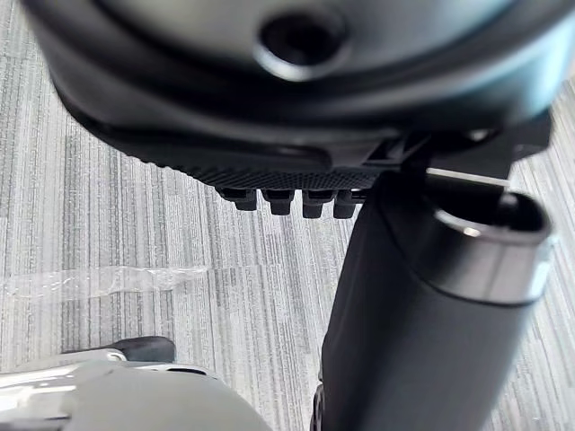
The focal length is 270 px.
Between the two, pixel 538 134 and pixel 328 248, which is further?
pixel 328 248

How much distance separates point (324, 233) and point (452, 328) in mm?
712

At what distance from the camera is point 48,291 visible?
501 mm

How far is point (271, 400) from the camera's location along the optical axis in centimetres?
59.6

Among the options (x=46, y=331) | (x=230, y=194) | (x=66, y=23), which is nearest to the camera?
(x=66, y=23)

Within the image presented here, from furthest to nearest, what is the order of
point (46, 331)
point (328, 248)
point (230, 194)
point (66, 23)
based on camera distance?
point (328, 248) > point (46, 331) > point (230, 194) > point (66, 23)

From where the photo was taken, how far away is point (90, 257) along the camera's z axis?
53.7 centimetres

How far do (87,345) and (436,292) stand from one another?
660 mm

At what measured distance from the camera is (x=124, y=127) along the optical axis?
0.05 meters

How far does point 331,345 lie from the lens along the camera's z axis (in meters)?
0.07

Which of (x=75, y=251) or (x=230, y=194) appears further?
(x=75, y=251)

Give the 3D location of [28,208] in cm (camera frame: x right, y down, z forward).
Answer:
(-52.6, -4.0, 51.3)

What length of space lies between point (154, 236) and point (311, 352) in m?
0.46

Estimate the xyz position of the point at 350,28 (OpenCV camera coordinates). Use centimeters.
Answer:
(0.8, -3.0, 4.0)

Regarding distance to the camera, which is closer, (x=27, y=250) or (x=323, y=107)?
(x=323, y=107)

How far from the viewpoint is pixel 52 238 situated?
51.9 centimetres

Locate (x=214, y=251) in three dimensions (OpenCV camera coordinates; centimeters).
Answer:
(-19.8, 5.3, 62.6)

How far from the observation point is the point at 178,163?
2.68 inches

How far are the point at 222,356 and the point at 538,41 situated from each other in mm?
654

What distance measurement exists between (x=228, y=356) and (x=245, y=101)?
2.075 feet

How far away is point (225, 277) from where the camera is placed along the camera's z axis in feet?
2.02

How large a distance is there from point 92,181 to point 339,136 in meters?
0.68

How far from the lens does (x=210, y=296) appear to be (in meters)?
0.59
